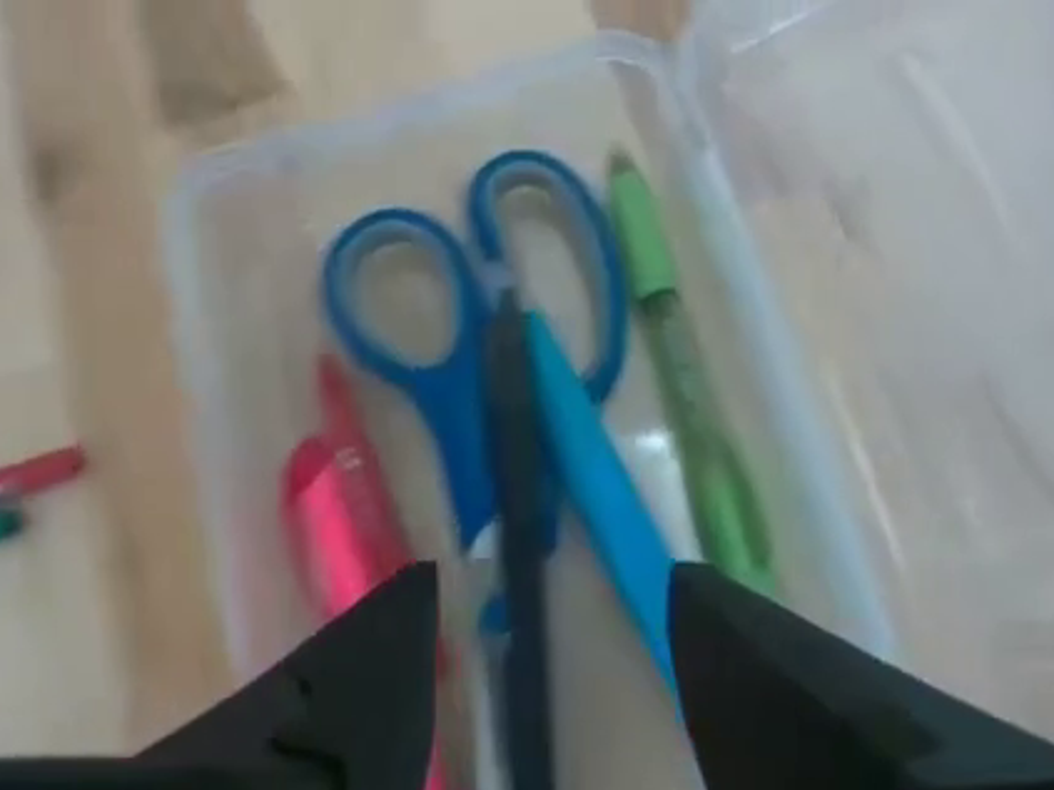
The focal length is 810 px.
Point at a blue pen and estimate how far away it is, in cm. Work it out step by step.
Position in the image: (589, 502)
Edges: (577, 515), (634, 485)
Span in the image = sqrt((634 - 577)**2 + (515 - 485)**2) = 64 px
Physical span ~ 1.5 cm
Depth = focal length * physical span / span in the image = 810 * 1.5 / 64 = 19.0 cm
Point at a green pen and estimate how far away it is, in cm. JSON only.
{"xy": [688, 375], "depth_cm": 20.0}
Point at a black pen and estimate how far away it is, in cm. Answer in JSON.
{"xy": [514, 502], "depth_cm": 19.0}
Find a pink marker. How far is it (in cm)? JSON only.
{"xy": [340, 509], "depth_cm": 19.6}
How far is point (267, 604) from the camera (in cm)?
20.5
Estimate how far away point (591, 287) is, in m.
0.211
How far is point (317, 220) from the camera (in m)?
0.228
